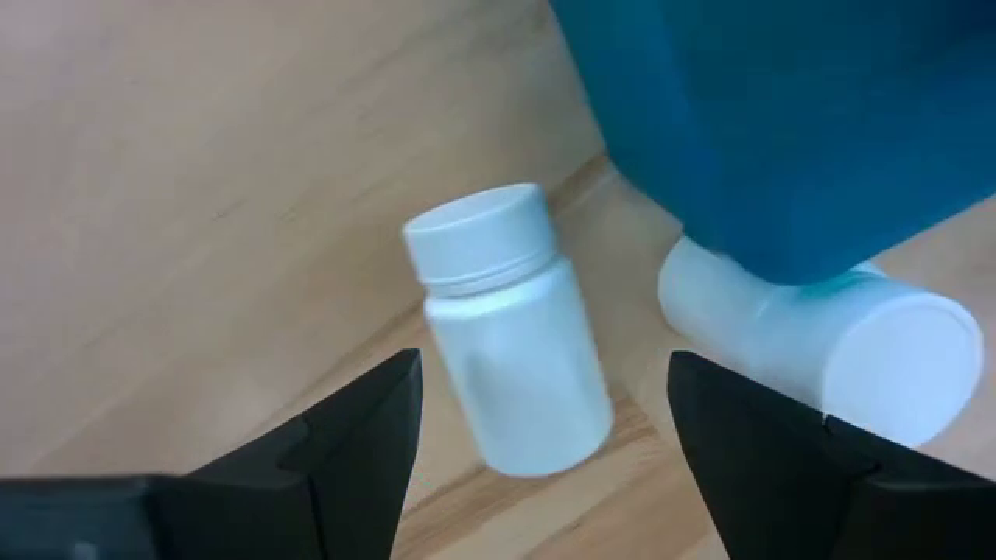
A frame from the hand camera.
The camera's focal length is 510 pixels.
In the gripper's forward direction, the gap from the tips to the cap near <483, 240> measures 0.9 cm.
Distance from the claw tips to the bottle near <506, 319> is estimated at 1.5 cm.
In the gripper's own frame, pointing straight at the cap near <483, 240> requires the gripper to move up.
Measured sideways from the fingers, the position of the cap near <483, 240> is 1.4 cm to the left.
